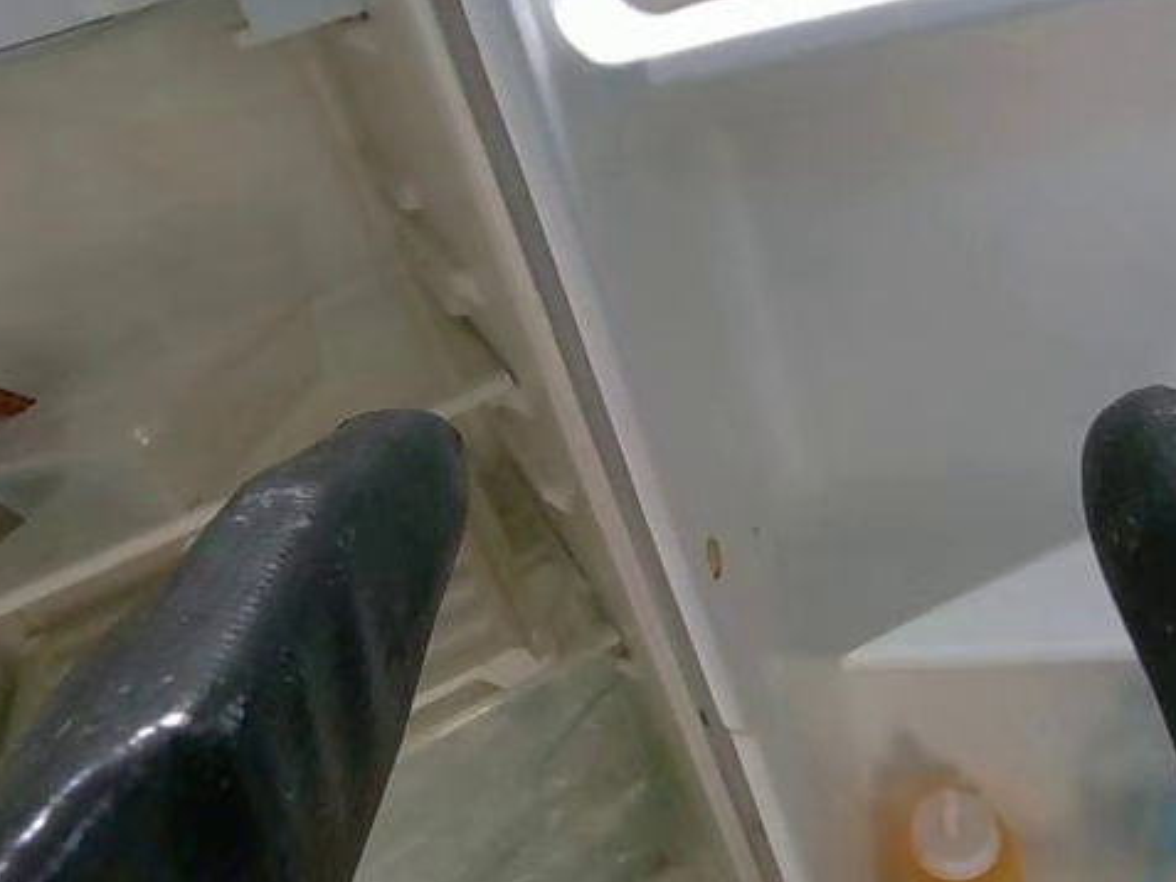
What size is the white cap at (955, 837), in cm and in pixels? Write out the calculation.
True span ≈ 3.8 cm
Edge pixels: (955, 787), (955, 880)
Span in the image = 880 - 787 = 93 px
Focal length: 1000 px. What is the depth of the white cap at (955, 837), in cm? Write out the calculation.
Distance from the camera = focal length * true span / span in the image = 1000 * 3.8 / 93 = 40.9 cm
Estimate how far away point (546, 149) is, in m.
0.223
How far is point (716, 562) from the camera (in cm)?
30.1
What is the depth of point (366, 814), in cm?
7.7
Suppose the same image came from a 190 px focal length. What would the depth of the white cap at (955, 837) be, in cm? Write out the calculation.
Distance from the camera = focal length * true span / span in the image = 190 * 3.8 / 93 = 7.8 cm
